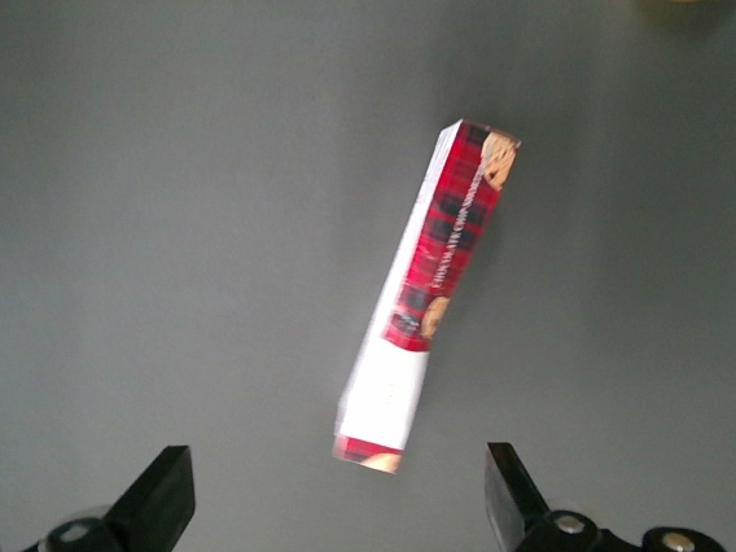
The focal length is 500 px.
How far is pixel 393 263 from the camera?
15.38 inches

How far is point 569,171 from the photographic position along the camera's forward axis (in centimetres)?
39.0

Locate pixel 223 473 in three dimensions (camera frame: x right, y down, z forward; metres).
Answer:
(-0.125, 0.171, 0.433)

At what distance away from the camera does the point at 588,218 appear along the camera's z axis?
0.398 metres

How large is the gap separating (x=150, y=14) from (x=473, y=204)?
0.861ft

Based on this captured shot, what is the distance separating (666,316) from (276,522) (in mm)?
383

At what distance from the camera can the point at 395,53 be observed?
367 mm

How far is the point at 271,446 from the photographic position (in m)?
0.429

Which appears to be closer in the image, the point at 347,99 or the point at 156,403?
the point at 347,99

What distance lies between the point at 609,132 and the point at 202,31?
0.311m

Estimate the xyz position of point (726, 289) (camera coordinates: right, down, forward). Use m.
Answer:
(0.300, 0.011, 0.415)

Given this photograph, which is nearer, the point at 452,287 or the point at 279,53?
the point at 452,287

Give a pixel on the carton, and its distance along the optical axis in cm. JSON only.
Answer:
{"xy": [429, 298], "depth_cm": 31.3}

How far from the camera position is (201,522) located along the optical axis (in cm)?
44.2

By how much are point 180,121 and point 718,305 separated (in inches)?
17.99

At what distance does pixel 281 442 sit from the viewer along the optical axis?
42.9 cm

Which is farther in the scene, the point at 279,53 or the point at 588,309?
the point at 588,309

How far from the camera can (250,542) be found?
44.8cm
